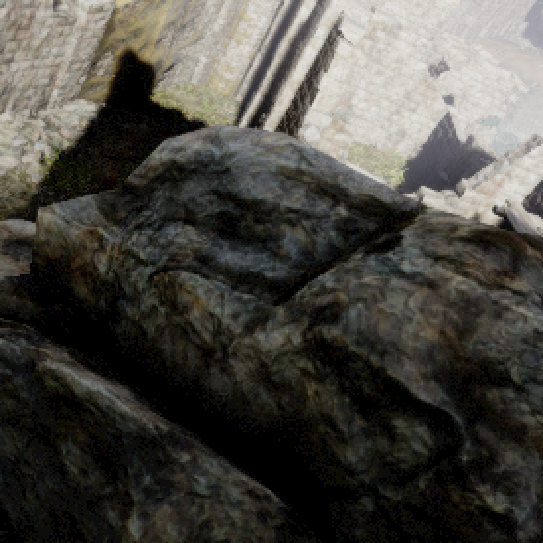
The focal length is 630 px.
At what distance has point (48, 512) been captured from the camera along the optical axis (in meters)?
2.40

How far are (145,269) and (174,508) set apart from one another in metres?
0.90

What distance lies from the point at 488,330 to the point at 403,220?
51 centimetres

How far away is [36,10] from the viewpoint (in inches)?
723

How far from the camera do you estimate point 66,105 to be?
2267 cm

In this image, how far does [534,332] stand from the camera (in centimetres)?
210

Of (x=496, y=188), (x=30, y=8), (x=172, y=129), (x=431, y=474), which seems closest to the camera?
(x=431, y=474)

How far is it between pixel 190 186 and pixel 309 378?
95cm

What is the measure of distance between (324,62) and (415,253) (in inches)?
707

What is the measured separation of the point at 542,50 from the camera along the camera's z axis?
72.7 m

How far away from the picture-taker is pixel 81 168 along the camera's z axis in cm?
2107

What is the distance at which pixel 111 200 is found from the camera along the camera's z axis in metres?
2.78

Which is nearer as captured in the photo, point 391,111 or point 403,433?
point 403,433

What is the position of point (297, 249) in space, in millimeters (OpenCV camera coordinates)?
(87, -96, 2413)

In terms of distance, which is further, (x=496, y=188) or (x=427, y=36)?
(x=427, y=36)

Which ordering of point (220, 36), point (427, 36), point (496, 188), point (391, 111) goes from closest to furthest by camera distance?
point (496, 188)
point (220, 36)
point (391, 111)
point (427, 36)

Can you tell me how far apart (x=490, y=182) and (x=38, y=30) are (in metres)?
16.7

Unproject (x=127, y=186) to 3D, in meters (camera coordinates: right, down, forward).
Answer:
(-0.66, -0.39, 2.79)

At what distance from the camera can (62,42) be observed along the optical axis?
2039 cm

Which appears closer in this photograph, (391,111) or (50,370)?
(50,370)

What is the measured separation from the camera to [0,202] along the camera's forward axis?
1832 centimetres

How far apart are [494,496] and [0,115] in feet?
71.7

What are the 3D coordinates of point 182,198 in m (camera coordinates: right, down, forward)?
(-0.38, -0.32, 2.63)
